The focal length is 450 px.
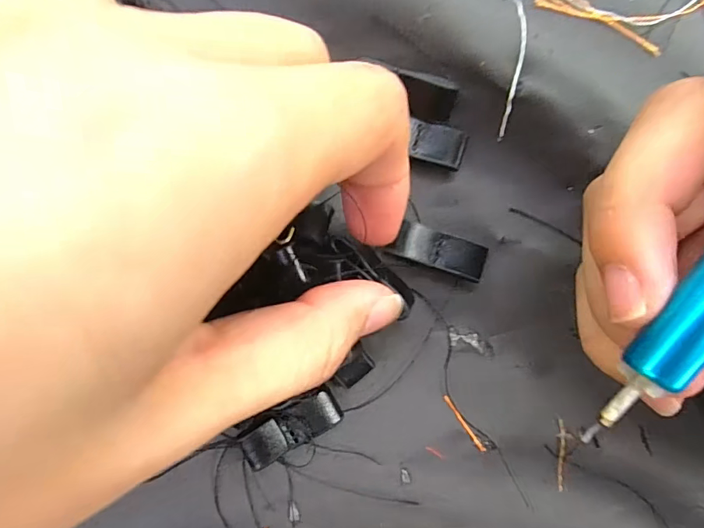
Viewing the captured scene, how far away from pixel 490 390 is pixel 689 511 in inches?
2.87

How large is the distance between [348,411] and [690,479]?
0.105m

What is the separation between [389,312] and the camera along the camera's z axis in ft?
0.334

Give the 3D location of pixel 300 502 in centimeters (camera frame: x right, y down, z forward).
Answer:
(-1.5, 6.7, 12.6)

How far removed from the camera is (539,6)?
132 millimetres

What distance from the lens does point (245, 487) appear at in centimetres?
12.5

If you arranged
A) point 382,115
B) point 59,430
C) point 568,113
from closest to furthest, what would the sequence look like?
point 59,430
point 382,115
point 568,113

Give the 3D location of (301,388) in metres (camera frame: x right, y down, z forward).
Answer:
(-0.009, 0.023, 0.081)

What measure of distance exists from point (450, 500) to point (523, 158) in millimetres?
100

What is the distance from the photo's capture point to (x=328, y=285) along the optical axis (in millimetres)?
93

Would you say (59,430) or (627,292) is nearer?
(59,430)

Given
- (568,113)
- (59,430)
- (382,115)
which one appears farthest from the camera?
(568,113)

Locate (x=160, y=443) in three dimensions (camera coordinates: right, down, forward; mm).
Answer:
(-26, 24, 60)

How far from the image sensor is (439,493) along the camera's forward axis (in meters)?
0.129

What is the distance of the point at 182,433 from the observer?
0.063 m

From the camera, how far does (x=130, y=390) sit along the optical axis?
51 millimetres

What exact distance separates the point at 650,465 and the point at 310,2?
0.162 meters

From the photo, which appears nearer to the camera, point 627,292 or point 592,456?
point 627,292

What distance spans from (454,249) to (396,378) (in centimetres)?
4.0

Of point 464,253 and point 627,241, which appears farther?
point 464,253

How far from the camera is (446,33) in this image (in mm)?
112

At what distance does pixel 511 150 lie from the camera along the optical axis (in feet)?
0.410
